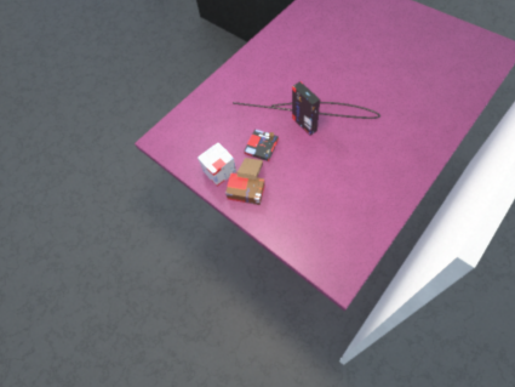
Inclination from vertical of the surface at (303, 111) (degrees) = 0
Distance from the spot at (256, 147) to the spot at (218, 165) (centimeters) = 15
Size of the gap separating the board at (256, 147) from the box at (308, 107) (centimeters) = 8
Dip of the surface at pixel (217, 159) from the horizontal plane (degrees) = 1
